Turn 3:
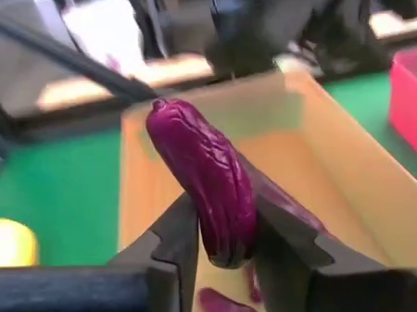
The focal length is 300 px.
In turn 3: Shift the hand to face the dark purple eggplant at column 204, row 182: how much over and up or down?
left: 0.3 inches and up: 0.7 inches
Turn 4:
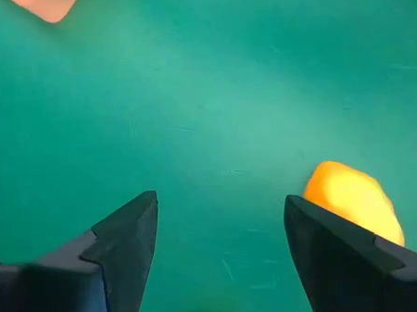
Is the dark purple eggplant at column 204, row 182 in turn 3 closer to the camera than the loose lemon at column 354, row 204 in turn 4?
yes
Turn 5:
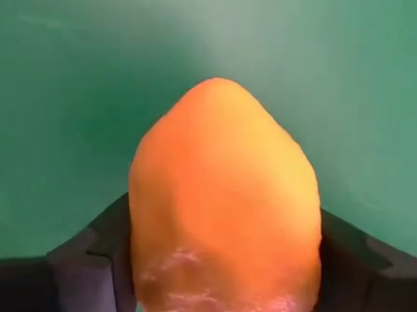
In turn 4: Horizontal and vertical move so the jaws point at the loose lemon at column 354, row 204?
right: 3.5 inches and down: 1.6 inches
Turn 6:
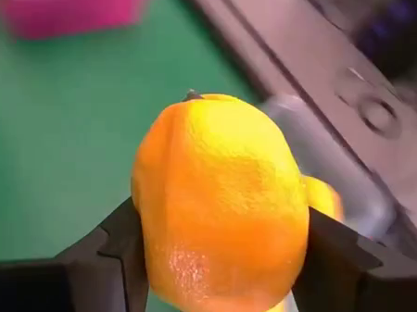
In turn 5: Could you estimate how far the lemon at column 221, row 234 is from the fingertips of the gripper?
1.6 inches
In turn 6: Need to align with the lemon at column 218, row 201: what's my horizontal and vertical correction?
left: 0.2 inches and up: 0.7 inches
